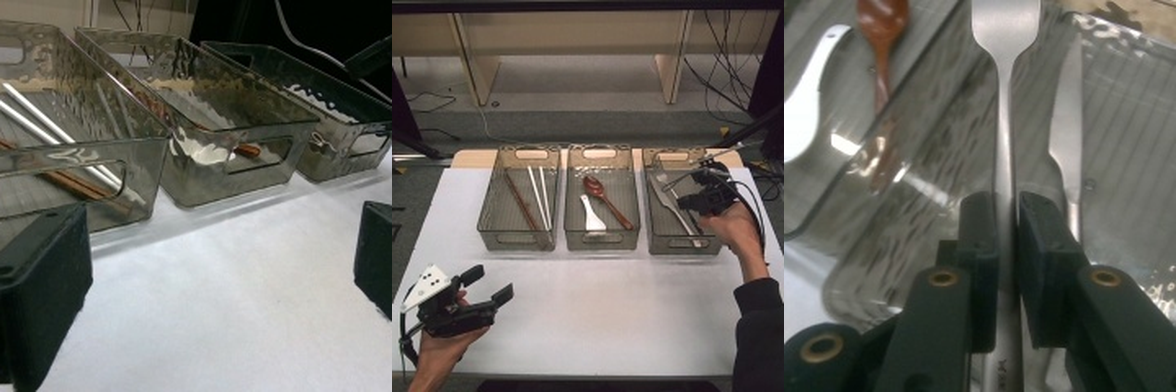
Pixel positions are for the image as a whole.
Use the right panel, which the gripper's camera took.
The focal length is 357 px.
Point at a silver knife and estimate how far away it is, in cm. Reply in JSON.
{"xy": [1067, 123], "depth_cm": 23.8}
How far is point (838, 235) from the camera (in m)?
0.180
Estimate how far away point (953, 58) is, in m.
0.206
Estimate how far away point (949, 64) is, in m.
0.207
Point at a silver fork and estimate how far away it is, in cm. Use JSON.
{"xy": [1003, 123], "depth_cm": 9.3}
